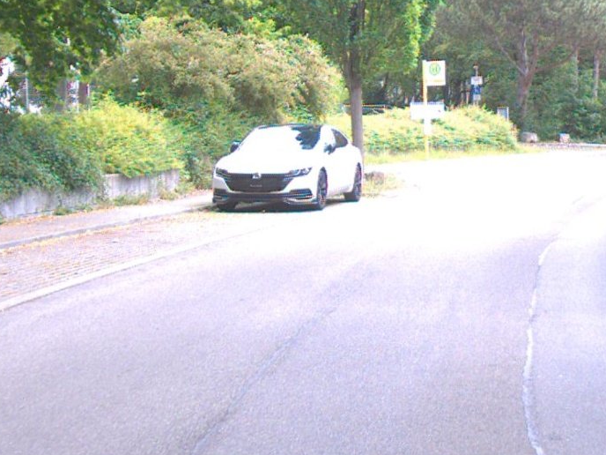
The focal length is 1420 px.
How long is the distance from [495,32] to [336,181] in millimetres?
47391

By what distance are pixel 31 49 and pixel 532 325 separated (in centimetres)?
1527

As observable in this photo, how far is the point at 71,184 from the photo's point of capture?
22.5 m

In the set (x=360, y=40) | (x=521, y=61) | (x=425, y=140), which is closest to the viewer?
(x=360, y=40)

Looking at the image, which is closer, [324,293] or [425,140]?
[324,293]

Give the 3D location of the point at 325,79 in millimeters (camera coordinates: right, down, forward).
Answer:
(578, -3677, 37212)

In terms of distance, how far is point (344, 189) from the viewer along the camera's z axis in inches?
1016

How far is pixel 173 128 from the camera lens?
1186 inches

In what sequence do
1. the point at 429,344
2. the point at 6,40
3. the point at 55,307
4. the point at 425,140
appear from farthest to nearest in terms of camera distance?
the point at 425,140, the point at 6,40, the point at 55,307, the point at 429,344

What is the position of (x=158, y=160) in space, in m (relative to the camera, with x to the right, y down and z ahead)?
(-2.59, -1.16, 26.00)

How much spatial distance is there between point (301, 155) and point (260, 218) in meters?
2.11

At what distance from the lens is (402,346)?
389 inches

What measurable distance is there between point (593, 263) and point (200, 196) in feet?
43.7

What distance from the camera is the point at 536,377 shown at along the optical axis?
28.5 ft

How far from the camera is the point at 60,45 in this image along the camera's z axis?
81.8 feet

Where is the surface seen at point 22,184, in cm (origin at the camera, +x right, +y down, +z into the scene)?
(-403, -61, 2089)

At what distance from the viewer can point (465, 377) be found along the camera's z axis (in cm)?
866

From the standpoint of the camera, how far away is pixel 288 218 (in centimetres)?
2228

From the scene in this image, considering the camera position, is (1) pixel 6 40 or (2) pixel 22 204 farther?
(1) pixel 6 40

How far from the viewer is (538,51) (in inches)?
2913

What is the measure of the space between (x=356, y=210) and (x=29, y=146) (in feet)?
19.8

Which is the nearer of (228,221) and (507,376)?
(507,376)

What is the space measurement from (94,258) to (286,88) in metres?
19.2
